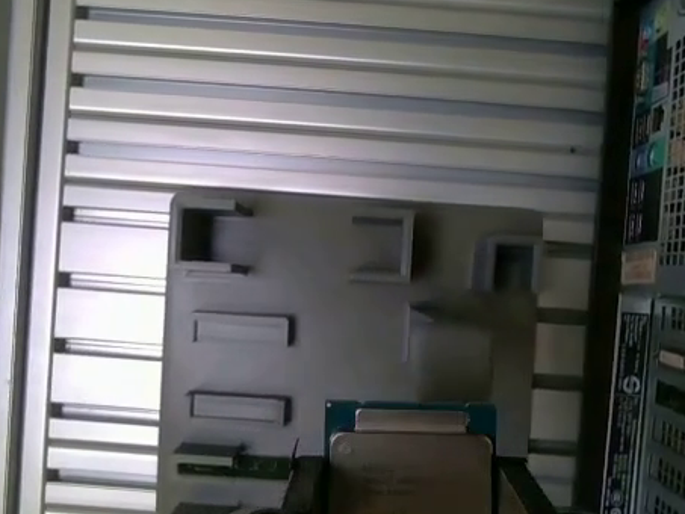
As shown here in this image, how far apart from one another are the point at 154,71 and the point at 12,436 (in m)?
0.24

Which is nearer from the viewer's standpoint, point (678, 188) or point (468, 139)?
point (678, 188)

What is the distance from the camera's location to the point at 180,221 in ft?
1.04

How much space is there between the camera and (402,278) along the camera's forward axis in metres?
0.31

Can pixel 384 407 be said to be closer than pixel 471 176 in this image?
Yes

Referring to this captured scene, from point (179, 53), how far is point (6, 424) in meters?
0.24

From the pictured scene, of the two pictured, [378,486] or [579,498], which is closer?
[378,486]

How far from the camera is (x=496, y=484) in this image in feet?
0.50

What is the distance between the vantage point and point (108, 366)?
36.1 cm

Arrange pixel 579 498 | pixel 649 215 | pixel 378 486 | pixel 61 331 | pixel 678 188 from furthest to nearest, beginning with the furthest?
pixel 61 331 → pixel 579 498 → pixel 649 215 → pixel 678 188 → pixel 378 486

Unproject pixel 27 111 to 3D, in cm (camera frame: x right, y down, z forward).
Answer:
(-18.7, -8.6, 36.5)

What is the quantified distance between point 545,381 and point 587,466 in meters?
0.05

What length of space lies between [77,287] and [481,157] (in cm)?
25.4

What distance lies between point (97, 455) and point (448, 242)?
9.74 inches

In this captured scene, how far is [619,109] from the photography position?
0.33 m

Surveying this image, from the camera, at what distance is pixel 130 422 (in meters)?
0.36

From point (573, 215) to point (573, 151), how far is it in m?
0.04

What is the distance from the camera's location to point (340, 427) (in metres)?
0.16

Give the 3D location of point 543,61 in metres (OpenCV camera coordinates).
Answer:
(0.119, -0.115, 0.356)

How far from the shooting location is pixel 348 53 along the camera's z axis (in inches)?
14.23

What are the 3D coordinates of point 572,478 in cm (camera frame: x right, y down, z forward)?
(13.9, 13.4, 34.6)

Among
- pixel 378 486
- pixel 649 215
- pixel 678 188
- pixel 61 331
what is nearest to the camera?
pixel 378 486

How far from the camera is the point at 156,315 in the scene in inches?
14.19
